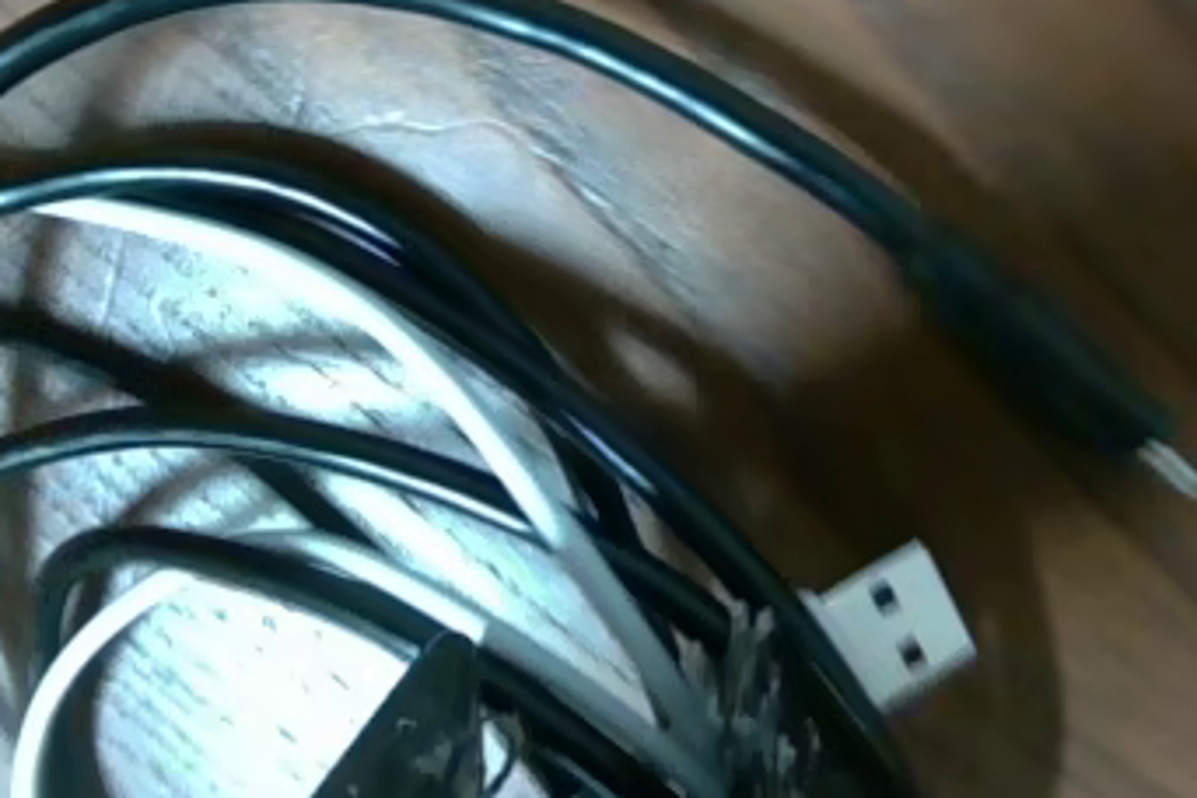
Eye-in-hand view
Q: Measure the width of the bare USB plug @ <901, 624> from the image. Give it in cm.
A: 1.1 centimetres
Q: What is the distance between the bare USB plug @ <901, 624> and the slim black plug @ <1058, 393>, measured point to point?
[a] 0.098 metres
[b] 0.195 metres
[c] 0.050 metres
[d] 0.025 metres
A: [d] 0.025 metres
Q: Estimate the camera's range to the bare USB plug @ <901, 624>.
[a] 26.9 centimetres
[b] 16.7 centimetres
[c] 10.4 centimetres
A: [c] 10.4 centimetres
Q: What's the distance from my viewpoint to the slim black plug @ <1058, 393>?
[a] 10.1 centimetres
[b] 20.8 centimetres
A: [a] 10.1 centimetres
